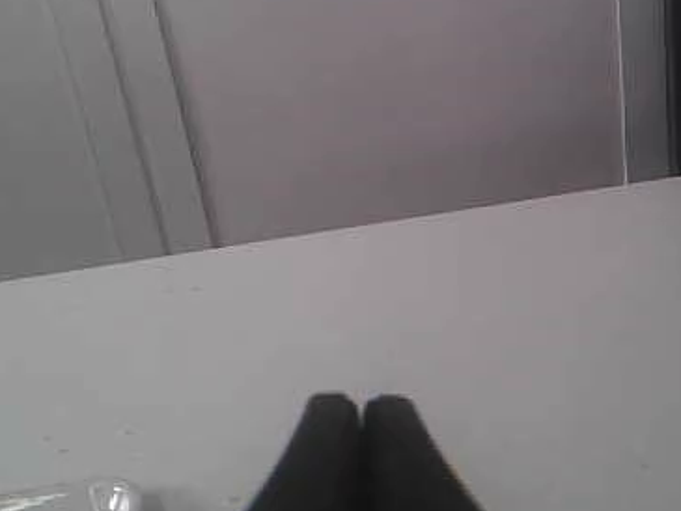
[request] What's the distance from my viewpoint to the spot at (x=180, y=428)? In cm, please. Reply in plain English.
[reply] The spot at (x=180, y=428) sits 54.0 cm from the camera.
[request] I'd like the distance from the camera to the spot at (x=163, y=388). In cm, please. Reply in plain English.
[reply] The spot at (x=163, y=388) sits 58.3 cm from the camera.
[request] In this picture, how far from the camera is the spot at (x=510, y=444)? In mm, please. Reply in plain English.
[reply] From where the picture was taken, the spot at (x=510, y=444) is about 464 mm away.
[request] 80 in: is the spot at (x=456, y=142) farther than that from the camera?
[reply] nope
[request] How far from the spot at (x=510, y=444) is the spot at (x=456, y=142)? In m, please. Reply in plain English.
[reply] As the crow flies, the spot at (x=456, y=142) to the spot at (x=510, y=444) is 0.499 m.
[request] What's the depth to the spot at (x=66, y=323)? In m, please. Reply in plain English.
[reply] The camera is separated from the spot at (x=66, y=323) by 0.691 m.
